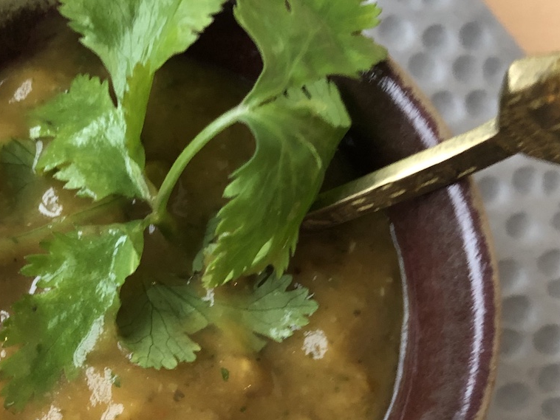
The cilantro stem @ (x=10, y=242) has a depth from the camera of 16.7 cm.
